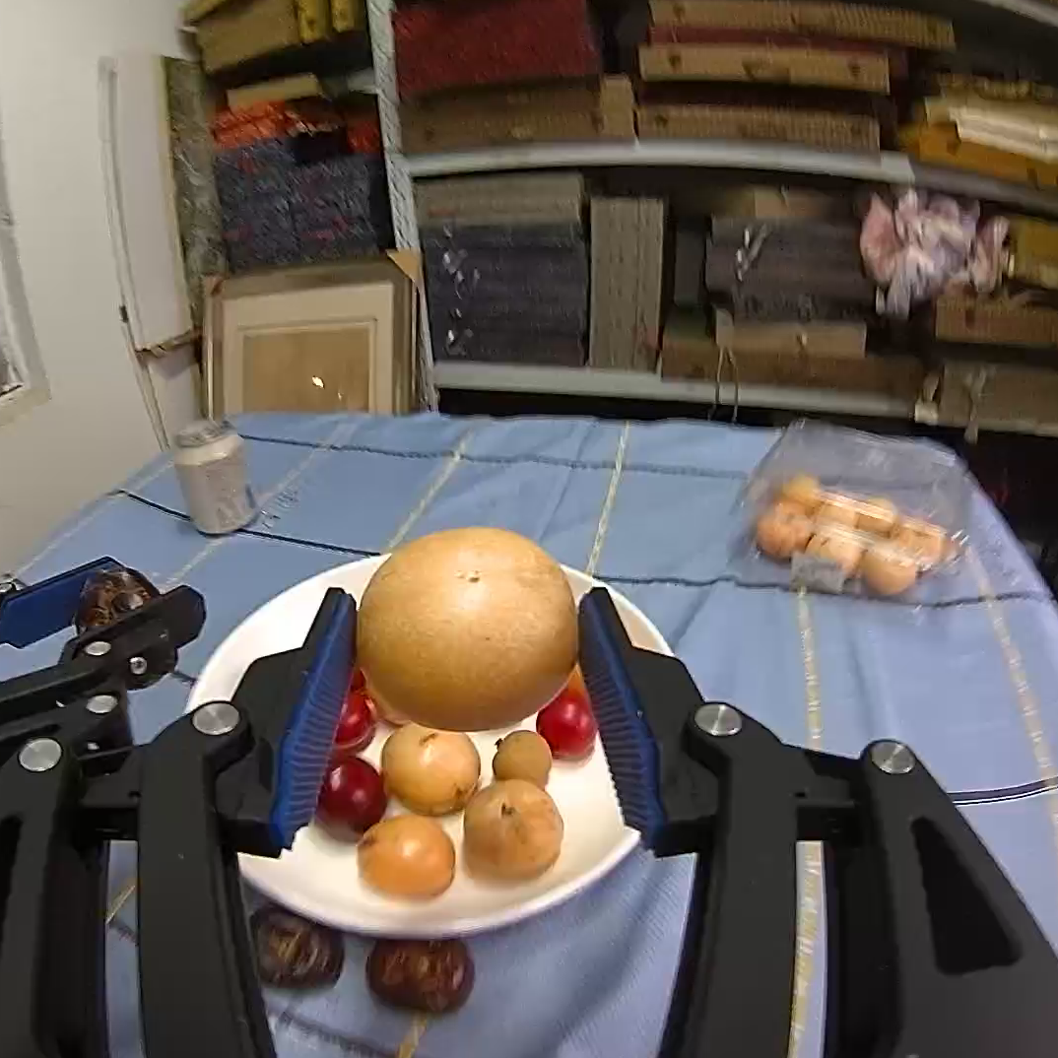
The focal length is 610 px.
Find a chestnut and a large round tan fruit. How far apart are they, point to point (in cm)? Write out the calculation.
Chestnut: at (115, 595), depth ~ 17.9 cm
Large round tan fruit: at (467, 629), depth ~ 10.8 cm
Offset in the image plane ~ 12.1 cm
Depth offset = 17.9 - 10.8 = 7.1 cm
Total distance = sqrt(offset in the image plane**2 + depth offset**2) = sqrt(12.1**2 + 7.1**2) = 14.0 cm
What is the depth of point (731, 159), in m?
1.060
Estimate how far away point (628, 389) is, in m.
1.355
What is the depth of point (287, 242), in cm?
157.0
